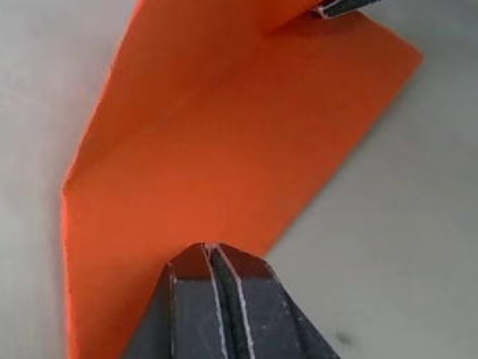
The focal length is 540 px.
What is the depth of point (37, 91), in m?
0.124
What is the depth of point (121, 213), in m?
0.104
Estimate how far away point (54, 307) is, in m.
0.097
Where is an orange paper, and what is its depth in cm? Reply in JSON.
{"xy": [239, 97], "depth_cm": 12.9}
